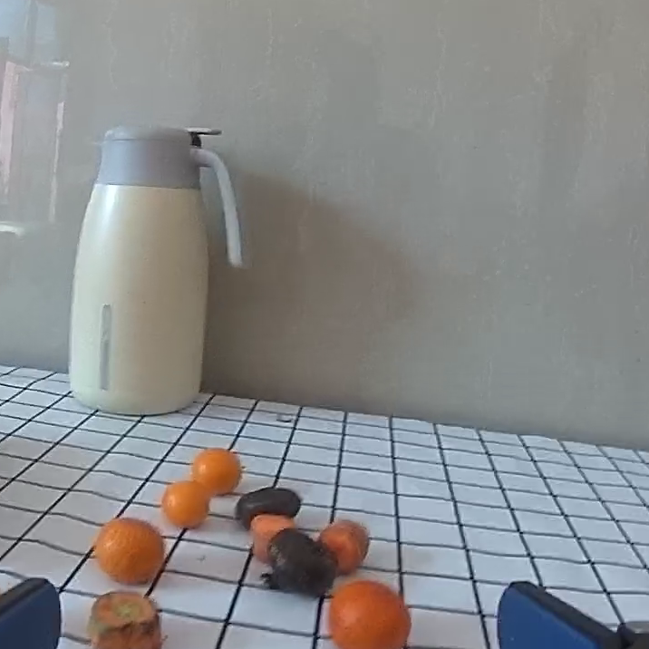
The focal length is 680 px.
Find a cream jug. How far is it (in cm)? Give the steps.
Pixel: (140, 300)
Opposite edges: (137, 414), (177, 130)
Span in the image = sqrt((177 - 137)^2 + (414 - 130)^2) = 287 px
True span ≈ 27.3 cm
Depth = focal length * true span / span in the image = 680 * 27.3 / 287 = 64.7 cm
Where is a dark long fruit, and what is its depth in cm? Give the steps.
Pixel: (268, 504)
Opposite edges: (235, 514), (300, 497)
Span in the image = sqrt((300 - 235)^2 + (514 - 497)^2) = 67 px
True span ≈ 4.5 cm
Depth = focal length * true span / span in the image = 680 * 4.5 / 67 = 45.7 cm
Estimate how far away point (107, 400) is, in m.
0.634
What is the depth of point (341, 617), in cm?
32.5
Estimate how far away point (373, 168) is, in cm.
67.2
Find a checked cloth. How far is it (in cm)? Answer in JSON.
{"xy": [526, 498], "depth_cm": 54.9}
